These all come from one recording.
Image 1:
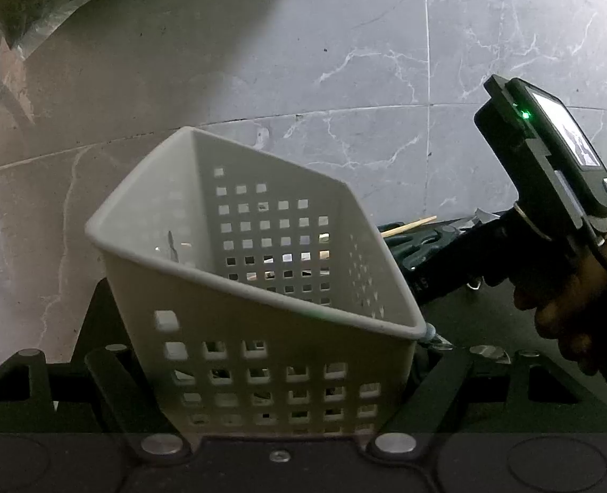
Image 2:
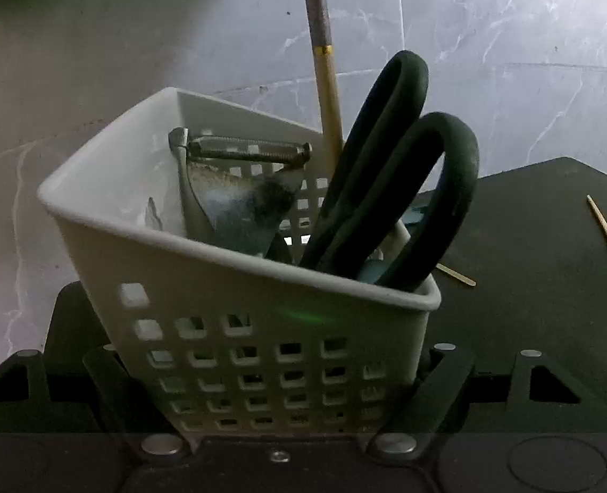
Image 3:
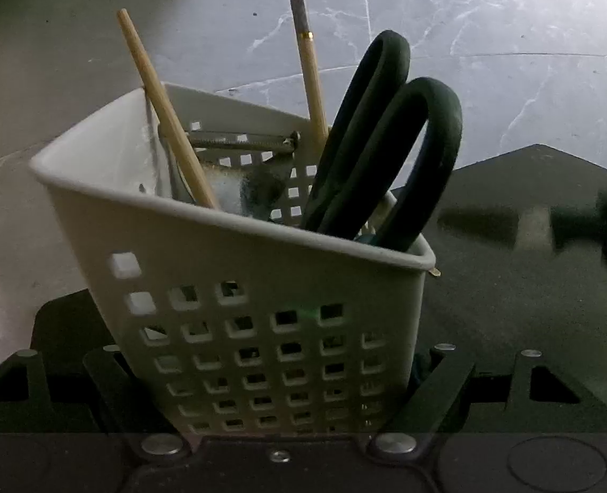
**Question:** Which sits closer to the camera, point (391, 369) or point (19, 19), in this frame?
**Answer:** point (391, 369)

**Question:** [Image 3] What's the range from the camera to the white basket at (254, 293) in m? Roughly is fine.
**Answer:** 0.08m

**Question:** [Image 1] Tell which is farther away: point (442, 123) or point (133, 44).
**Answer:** point (442, 123)

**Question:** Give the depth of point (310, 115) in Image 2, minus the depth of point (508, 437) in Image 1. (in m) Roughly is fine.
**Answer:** 0.31m

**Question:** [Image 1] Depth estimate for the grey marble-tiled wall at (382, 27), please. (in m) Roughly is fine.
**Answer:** 0.36m

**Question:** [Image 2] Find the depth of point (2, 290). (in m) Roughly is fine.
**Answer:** 0.33m

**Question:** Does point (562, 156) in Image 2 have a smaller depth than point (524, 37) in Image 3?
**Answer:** no

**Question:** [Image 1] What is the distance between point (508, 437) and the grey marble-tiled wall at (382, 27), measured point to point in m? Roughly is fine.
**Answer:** 0.40m

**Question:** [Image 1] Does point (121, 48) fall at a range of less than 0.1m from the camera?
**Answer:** no

